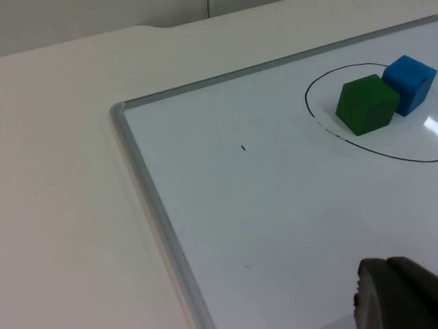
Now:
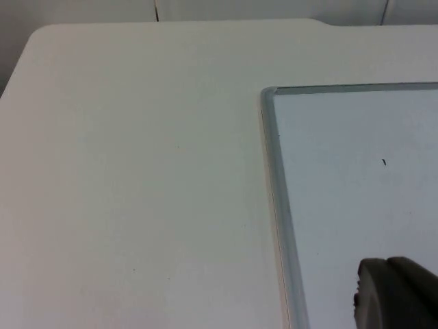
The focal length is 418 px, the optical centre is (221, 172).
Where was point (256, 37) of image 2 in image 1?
[89, 55]
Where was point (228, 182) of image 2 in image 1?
[100, 214]
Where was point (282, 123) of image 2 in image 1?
[139, 137]
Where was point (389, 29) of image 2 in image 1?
[216, 21]
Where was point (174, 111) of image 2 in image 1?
[19, 155]
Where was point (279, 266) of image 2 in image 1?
[173, 282]
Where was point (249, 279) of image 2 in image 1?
[147, 307]
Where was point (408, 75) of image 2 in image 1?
[243, 61]
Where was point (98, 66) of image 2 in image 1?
out of view
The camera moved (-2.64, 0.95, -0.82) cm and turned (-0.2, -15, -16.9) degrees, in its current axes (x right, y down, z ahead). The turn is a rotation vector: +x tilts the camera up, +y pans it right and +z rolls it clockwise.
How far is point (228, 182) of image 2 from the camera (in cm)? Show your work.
In image 1: (100, 214)
Lens distortion: small
Corrected for the turn = (100, 214) rotated by (0.2, 15, 16.9) degrees = (205, 191)
Disparity in x = 205 - 228 = -23 px
Pixels from centre = 205 - 221 = -16 px
Depth = (focal length * move right - pixels from centre * move ahead) / disparity = (418 * (-2.64) - (-16) * (-0.82)) / (-23) = (-1103.52 - 13.12) / (-23) = -1116.64 / (-23) = 48.5 cm
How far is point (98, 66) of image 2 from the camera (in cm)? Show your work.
In image 1: out of view, so can't triangulate
Depth by eye: about 64.5 cm
